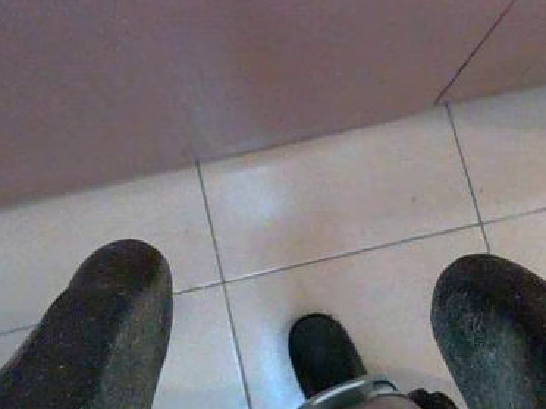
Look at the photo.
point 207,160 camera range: 666 mm
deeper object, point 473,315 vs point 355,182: point 355,182
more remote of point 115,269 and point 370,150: point 370,150
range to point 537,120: 692 mm
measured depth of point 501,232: 675 mm
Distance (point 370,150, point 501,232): 176 mm
